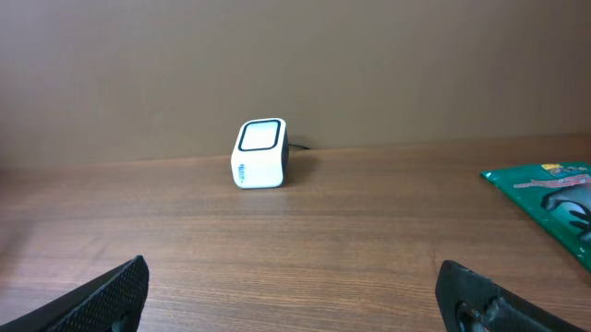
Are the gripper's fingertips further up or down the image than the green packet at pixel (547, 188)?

down

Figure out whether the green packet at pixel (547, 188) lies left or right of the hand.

right

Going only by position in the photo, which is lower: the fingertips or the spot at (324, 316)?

the spot at (324, 316)

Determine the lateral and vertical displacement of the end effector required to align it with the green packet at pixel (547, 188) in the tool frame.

right by 13 in, down by 5 in

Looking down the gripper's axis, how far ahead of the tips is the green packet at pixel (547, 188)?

10 in

